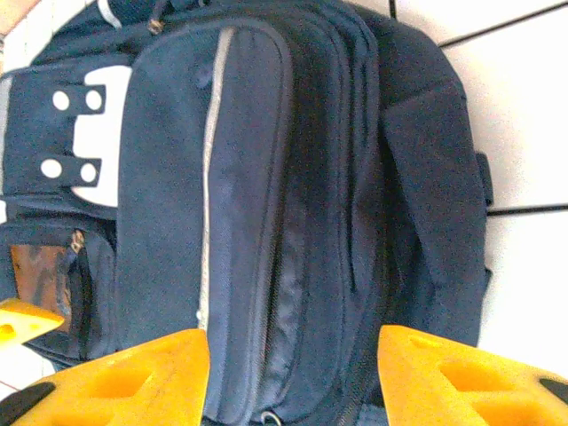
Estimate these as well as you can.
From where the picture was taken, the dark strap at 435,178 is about 6 inches away.
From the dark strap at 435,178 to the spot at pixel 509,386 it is 5 inches.
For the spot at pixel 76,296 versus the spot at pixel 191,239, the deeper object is the spot at pixel 76,296.
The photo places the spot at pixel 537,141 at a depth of 7 inches.
